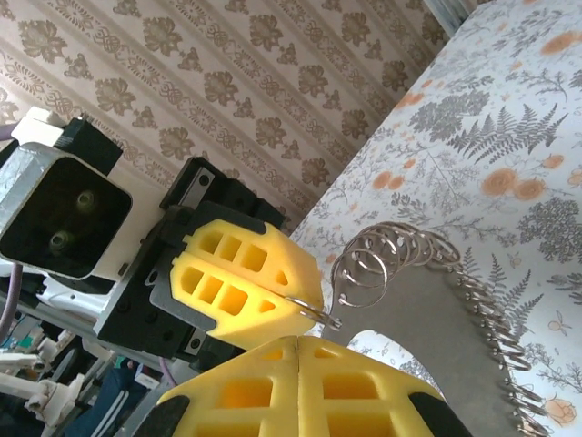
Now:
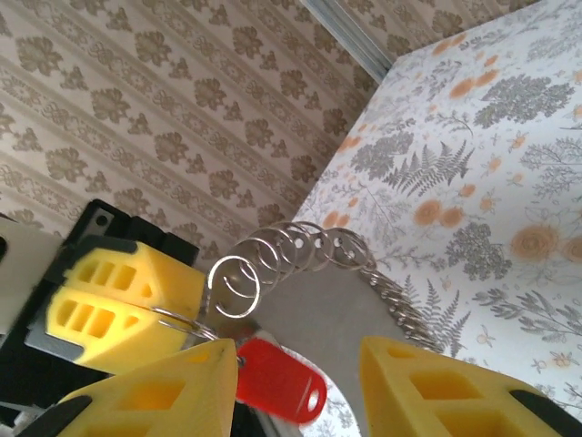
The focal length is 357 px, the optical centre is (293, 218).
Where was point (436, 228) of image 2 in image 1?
[509, 200]
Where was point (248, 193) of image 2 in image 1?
[295, 144]
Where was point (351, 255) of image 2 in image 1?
moved
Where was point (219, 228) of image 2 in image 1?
[261, 178]
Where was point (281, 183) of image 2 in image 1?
[330, 137]
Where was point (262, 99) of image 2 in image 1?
[320, 43]
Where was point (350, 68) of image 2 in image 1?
[420, 15]
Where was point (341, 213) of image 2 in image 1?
[394, 174]
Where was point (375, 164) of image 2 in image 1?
[438, 124]
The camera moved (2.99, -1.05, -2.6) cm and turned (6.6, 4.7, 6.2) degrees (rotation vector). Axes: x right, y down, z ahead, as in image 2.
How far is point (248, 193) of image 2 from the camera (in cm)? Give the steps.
Same point in image 1: (295, 144)
Lens distortion: small
Corrected for the turn = (295, 144) rotated by (-6.6, -4.7, -6.2) degrees = (260, 188)
Disparity in x = 260 - 248 = 12 px
Pixels from centre = 260 - 293 = -33 px
Depth = (focal length · move right - pixels from centre · move ahead) / disparity = (357 · 2.99 - (-33) · (-2.6)) / 12 = (1067.43 - 85.8) / 12 = 981.63 / 12 = 81.8 cm
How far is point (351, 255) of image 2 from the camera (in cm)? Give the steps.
Same point in image 1: it moved, so can't triangulate
Depth by eye ≈ 15.7 cm
